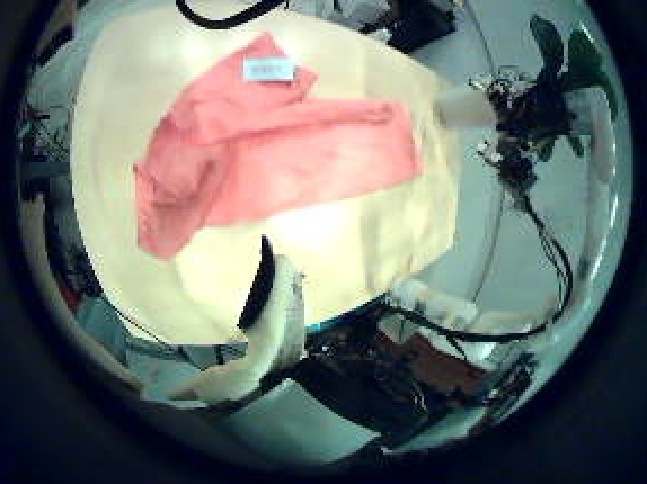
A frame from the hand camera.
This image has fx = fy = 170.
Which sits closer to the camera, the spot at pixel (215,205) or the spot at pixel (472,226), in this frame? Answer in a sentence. Pretty sure it's the spot at pixel (215,205).
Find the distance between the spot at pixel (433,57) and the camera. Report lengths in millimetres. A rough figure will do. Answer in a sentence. The depth is 581 millimeters.
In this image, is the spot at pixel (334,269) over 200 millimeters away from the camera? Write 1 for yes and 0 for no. 1
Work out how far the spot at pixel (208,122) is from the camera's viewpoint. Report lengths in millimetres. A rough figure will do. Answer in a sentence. The camera is 154 millimeters from the spot at pixel (208,122).
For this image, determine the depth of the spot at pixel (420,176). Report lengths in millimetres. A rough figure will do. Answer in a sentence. The spot at pixel (420,176) sits about 454 millimeters away.
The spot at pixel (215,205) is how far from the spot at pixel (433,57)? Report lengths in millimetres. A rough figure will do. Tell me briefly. roughly 1604 millimeters
